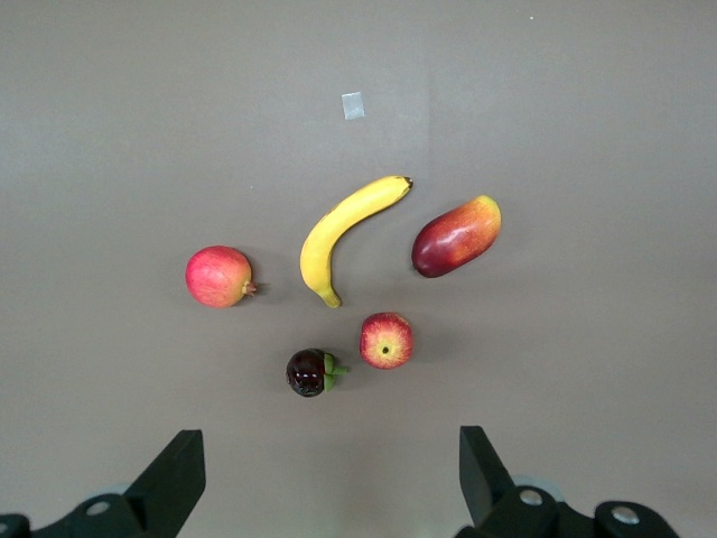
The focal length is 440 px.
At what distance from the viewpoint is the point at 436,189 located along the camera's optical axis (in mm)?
543

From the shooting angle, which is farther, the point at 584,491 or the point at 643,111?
the point at 584,491

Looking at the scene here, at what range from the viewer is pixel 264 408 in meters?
0.627

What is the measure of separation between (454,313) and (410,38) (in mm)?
342

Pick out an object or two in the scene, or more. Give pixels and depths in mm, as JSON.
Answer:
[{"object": "apple", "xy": [385, 340], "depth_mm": 527}]

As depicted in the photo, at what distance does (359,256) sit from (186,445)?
442 mm

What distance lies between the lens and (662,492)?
61.7cm

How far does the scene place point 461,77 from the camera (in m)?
0.512

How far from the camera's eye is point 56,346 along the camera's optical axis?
62.6cm

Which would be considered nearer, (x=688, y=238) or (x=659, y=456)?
(x=688, y=238)

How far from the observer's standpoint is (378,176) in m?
0.544

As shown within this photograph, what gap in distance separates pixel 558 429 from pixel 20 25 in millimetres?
872

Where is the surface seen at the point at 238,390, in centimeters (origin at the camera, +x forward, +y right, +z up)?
(62.3, -17.8, -16.8)

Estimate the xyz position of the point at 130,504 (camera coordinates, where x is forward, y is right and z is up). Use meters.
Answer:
(0.109, -0.059, -0.059)

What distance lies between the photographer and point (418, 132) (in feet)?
1.736

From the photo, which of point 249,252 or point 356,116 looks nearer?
point 356,116

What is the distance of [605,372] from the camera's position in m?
0.583

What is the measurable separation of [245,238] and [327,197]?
0.121m
